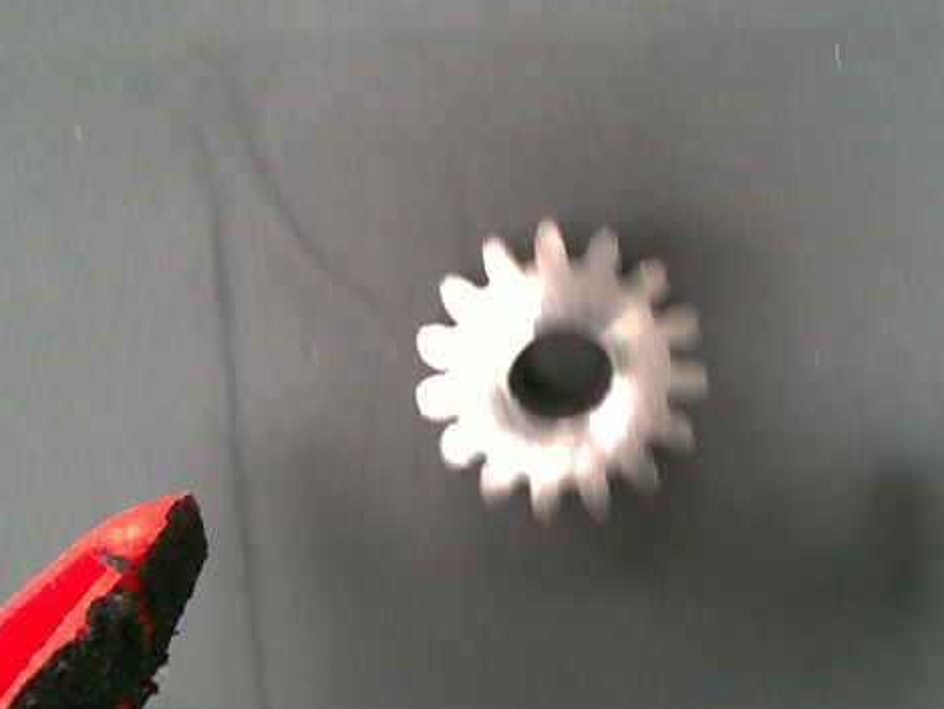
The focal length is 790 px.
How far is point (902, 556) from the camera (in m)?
0.143
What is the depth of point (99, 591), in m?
0.076
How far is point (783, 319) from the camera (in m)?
0.137
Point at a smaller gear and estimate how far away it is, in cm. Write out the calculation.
Pixel: (560, 379)
Endpoints: (435, 369), (703, 369)
Size in pixels = 703 - 435 = 268 px
True size ~ 3.9 cm
Distance = focal length * true size / size in pixels = 790 * 3.9 / 268 = 11.5 cm
